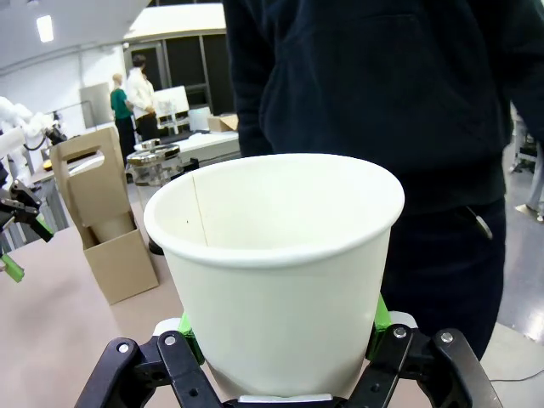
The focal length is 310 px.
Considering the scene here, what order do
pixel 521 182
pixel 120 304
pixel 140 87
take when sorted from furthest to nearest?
pixel 140 87
pixel 521 182
pixel 120 304

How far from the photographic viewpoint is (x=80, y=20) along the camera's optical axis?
3264mm

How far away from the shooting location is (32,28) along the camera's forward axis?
8.935ft

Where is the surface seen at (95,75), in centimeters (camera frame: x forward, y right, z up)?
(500.7, -345.8, 265.1)

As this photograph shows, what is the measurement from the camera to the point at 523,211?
217.3cm

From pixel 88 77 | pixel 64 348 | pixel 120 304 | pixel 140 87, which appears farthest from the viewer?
pixel 88 77

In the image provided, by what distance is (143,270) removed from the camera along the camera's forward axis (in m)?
0.401

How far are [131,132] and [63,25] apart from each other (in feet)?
6.691

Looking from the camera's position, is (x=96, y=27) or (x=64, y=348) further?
(x=96, y=27)

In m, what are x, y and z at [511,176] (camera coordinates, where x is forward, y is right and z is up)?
(2.909, 2.861, 0.405)

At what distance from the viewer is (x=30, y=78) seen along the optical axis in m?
4.186

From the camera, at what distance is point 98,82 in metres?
5.090

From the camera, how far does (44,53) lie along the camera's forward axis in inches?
157.01

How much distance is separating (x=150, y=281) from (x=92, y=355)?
14.3 cm

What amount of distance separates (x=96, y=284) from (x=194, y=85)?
20.140 feet

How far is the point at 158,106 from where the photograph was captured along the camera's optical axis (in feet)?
14.143

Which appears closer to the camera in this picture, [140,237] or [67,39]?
[140,237]

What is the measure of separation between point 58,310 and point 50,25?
4.491 metres

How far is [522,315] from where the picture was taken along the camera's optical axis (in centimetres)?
120.4

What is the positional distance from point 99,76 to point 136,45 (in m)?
0.961

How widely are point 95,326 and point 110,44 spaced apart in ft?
21.395

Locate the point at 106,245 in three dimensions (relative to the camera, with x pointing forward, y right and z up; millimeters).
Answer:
(360, -212, -45)

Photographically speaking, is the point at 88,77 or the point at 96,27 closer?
the point at 96,27
